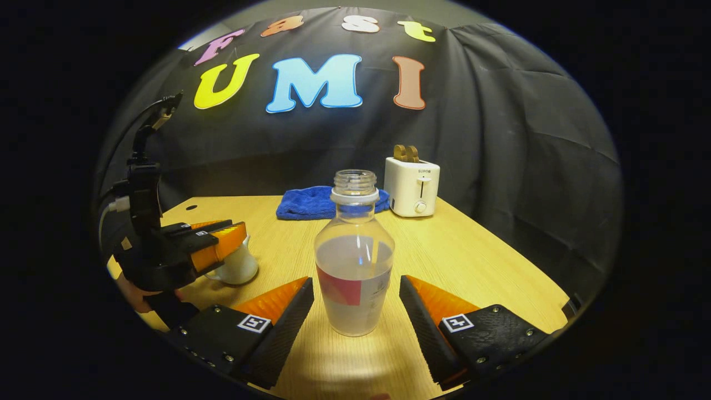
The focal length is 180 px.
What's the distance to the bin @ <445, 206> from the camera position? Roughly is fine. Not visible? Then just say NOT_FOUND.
NOT_FOUND
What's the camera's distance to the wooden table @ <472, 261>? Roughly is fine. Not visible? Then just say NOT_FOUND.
approximately 271 mm
